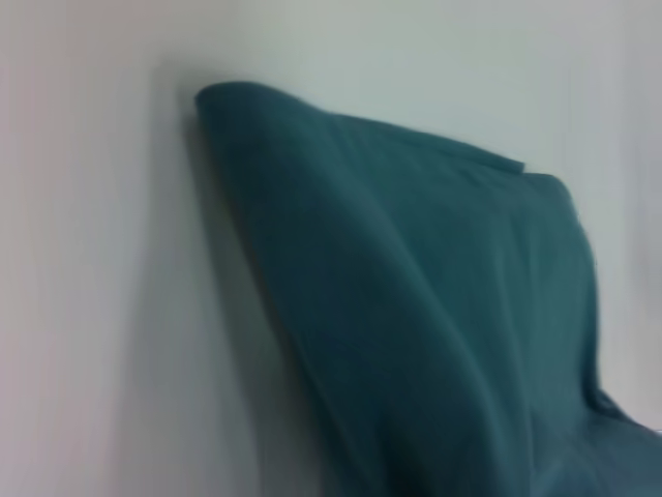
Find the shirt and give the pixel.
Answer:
(435, 331)

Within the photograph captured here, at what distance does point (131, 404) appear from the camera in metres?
0.163

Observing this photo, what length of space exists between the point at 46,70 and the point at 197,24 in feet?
0.173

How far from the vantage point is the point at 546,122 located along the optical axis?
1.404 ft

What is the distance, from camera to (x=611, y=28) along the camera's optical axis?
1.929 feet

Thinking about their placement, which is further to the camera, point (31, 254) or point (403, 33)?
point (403, 33)

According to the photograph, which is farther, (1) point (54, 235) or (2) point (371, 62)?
(2) point (371, 62)

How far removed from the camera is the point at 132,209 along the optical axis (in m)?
0.169

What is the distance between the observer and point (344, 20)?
25.2 centimetres

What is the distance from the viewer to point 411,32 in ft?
0.963

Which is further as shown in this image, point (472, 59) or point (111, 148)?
point (472, 59)

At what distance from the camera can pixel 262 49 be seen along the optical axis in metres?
0.212

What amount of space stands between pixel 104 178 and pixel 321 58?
0.349ft

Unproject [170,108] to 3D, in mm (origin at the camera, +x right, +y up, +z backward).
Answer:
(-44, 41, -181)

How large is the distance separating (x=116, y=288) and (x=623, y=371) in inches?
18.60

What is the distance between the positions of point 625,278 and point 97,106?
505mm

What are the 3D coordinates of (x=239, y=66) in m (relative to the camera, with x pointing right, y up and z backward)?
(-0.027, 0.060, -0.203)

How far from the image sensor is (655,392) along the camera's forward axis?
60.2 cm
